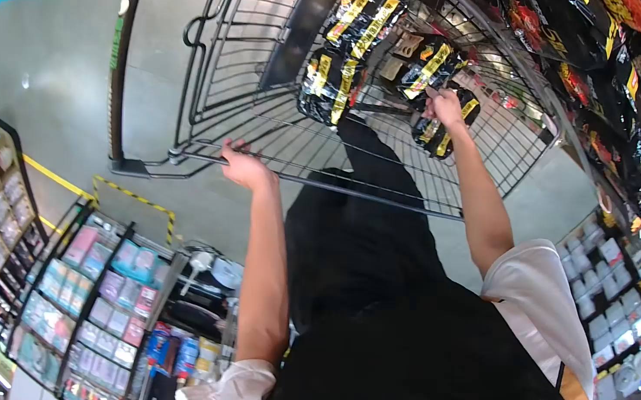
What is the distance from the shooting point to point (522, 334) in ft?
0.53

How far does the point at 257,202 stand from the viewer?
1.372 feet

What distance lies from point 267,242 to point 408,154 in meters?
1.07

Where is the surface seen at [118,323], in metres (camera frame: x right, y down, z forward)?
(-1.349, 0.777, 1.249)

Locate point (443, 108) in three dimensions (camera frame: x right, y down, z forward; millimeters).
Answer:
(245, -188, 474)

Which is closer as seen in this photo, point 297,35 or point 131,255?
point 297,35

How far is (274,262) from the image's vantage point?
38.4cm

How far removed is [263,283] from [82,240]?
2.13 metres

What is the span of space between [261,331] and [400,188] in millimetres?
444

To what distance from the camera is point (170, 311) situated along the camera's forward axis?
6.419ft

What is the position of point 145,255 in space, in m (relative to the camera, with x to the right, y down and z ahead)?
(-1.386, 0.408, 1.743)

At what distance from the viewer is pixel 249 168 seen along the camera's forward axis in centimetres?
43.6

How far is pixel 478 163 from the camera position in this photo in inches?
15.99

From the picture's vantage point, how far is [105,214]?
1.73 meters

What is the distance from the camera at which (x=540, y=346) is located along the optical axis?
138 mm

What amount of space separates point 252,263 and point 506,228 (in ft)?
1.30

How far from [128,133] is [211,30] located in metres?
1.82

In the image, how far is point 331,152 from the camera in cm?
155.7

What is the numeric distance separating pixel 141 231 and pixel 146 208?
32.4 centimetres
